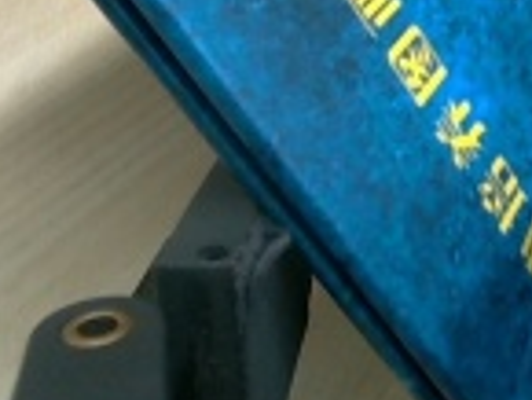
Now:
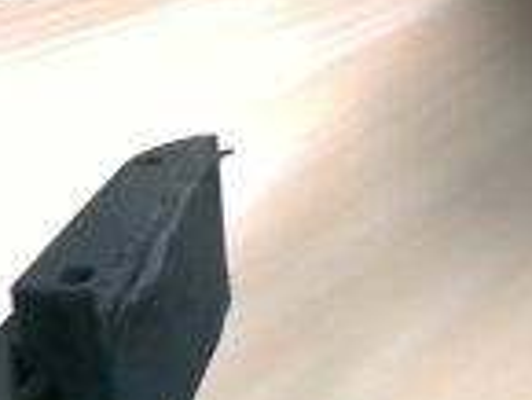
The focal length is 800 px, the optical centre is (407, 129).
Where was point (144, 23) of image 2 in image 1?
out of view
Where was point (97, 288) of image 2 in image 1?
on the gripper
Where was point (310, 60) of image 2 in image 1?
out of view
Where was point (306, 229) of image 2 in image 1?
hidden
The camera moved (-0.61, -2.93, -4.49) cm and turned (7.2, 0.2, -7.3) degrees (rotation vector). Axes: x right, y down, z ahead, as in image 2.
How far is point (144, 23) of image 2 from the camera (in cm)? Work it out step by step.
Same point in image 1: out of view, so can't triangulate
Depth ≈ 23.2 cm
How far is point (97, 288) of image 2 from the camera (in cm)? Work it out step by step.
Same point in image 1: it moves with the camera, so can't triangulate
Depth ≈ 6.5 cm
